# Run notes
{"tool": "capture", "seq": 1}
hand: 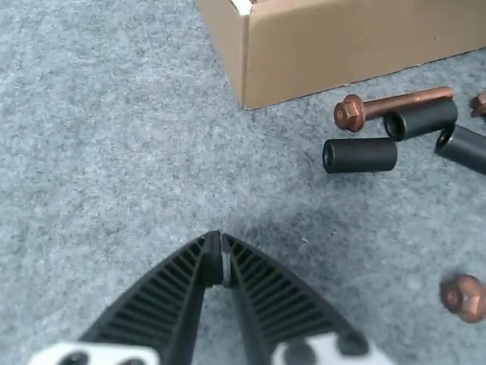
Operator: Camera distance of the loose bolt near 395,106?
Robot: about 7.7 inches
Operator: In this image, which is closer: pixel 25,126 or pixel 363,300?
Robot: pixel 363,300
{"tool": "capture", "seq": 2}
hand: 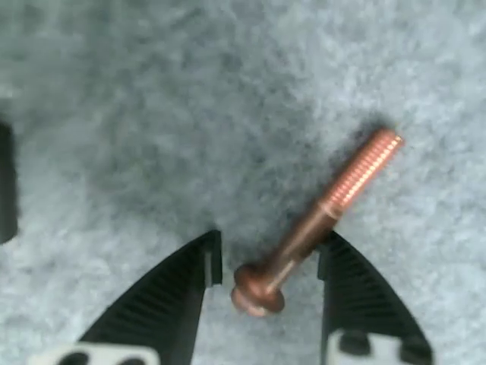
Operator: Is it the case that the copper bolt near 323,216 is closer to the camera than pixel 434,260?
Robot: yes
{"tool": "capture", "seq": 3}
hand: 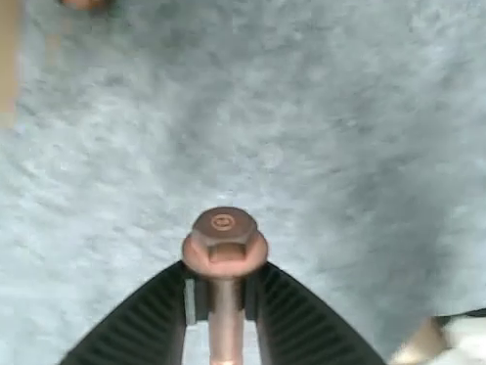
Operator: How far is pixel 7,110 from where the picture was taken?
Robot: about 7.1 inches
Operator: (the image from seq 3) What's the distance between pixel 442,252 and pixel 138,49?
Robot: about 6.6 inches
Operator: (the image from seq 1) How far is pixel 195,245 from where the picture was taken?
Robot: about 4.8 inches
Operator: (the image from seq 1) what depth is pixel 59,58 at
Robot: about 8.4 inches
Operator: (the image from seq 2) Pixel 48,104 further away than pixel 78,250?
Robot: no
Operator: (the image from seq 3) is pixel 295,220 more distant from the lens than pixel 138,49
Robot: yes
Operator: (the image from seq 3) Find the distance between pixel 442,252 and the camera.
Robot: about 8.4 inches
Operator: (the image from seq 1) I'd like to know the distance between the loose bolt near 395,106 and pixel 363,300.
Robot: about 4.3 inches
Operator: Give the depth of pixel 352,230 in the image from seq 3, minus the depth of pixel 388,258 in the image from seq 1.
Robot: 1.5 inches
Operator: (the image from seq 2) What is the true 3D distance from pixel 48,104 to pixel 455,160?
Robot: about 4.9 inches
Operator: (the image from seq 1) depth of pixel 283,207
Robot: about 7.1 inches
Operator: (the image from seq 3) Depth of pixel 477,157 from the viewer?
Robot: about 7.7 inches
